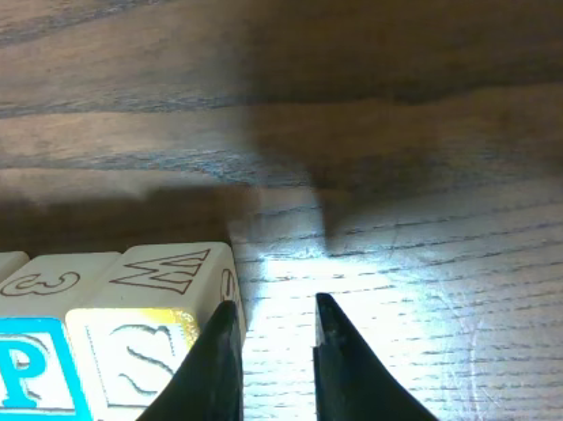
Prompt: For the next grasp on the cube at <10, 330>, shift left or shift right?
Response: Left.

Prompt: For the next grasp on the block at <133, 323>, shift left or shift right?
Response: Left.

